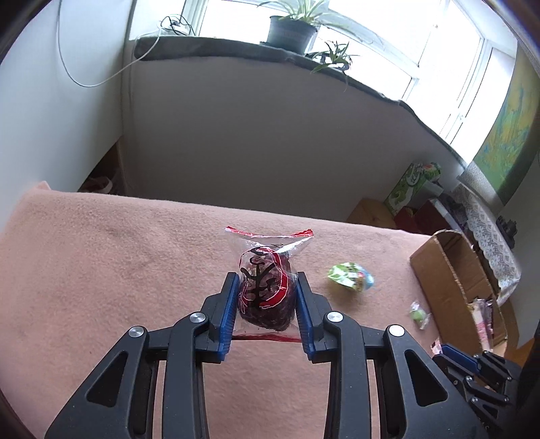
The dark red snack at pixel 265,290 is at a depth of 9.3 cm.
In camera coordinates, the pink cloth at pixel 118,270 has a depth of 15.0 cm.
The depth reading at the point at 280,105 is 52.4 cm.
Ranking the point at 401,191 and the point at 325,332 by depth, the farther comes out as the point at 401,191.
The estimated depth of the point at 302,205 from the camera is 84.8 cm.
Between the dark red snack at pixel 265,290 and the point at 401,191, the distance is 93.6 cm.
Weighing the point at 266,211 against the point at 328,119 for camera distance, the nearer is the point at 328,119.
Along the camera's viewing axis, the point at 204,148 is 60.1 cm out.
